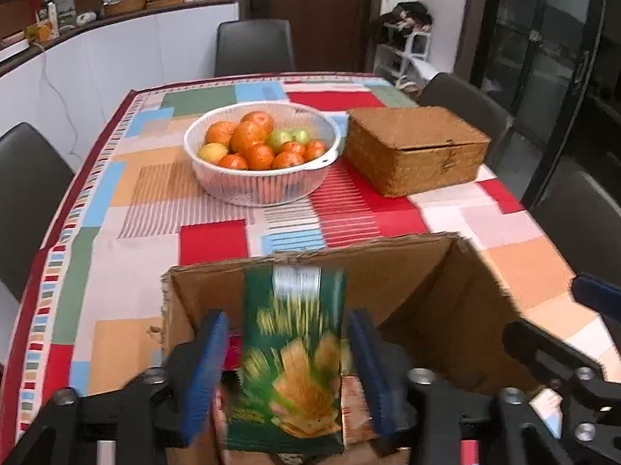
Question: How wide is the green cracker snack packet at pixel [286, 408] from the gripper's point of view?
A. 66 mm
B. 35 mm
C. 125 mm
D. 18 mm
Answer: B

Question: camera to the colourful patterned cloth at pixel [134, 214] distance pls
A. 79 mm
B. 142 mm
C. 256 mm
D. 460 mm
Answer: D

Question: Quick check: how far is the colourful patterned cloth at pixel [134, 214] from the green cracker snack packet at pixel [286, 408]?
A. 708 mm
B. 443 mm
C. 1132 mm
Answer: B

